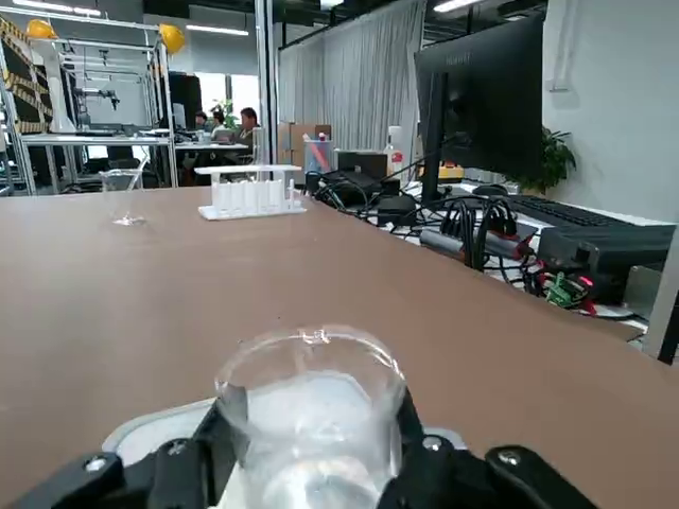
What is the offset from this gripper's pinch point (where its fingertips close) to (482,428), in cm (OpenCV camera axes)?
(10.3, 6.1, 11.7)

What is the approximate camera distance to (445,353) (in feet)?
1.188

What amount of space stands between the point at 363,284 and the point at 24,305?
0.374m

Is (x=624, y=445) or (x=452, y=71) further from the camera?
(x=452, y=71)

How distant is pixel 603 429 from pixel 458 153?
918 mm

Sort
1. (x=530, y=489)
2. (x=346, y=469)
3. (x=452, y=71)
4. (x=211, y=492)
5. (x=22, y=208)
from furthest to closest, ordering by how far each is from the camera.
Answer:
(x=452, y=71) → (x=22, y=208) → (x=346, y=469) → (x=211, y=492) → (x=530, y=489)

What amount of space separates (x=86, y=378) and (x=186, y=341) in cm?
8.1

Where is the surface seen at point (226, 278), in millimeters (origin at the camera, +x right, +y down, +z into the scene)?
(-146, 28, 523)

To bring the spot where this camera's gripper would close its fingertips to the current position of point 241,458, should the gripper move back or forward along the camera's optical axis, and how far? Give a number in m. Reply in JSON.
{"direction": "back", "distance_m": 0.024}

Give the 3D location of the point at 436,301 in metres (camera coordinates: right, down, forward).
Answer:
(0.109, 0.052, 0.468)

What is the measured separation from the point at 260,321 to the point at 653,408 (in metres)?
0.330

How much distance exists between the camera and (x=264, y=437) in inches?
5.02

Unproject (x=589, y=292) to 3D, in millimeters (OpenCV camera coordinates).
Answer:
(297, 43, 488)

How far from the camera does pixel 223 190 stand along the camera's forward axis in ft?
2.782

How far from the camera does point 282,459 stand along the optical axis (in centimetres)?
13.0

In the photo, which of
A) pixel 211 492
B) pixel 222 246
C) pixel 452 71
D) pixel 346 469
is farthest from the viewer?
pixel 452 71

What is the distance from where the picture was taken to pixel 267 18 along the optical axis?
1181 mm

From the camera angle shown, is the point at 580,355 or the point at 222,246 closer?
the point at 580,355

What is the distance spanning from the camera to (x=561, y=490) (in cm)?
8.7

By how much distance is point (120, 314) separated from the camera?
16.57 inches

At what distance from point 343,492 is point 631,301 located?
1.535 ft

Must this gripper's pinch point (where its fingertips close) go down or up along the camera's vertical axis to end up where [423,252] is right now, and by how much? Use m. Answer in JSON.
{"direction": "up", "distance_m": 0.060}

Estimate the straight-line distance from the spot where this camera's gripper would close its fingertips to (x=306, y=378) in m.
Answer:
0.015

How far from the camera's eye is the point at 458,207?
2.300ft

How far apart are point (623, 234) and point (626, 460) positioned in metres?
0.443

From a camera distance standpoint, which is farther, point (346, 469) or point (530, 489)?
point (346, 469)

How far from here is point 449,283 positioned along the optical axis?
1.721 feet
